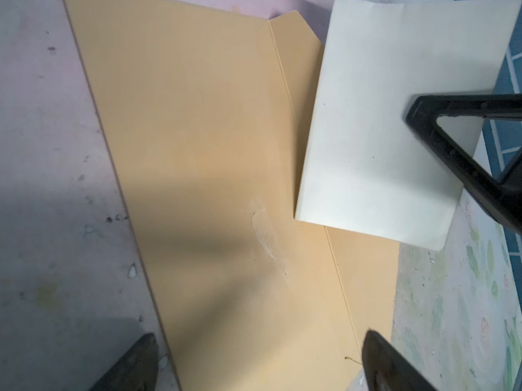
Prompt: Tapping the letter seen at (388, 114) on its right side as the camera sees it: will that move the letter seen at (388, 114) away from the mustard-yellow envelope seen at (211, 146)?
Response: no

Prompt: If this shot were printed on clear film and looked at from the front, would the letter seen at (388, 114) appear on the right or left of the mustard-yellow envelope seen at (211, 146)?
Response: right

